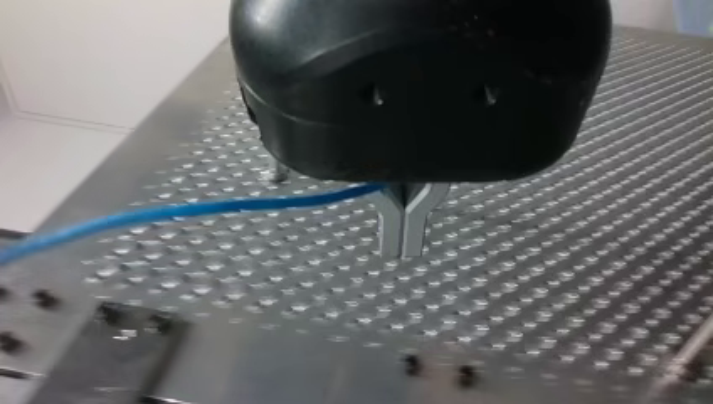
[INFO] the perforated metal tabletop @ (547,278) distance from lens: 35 cm
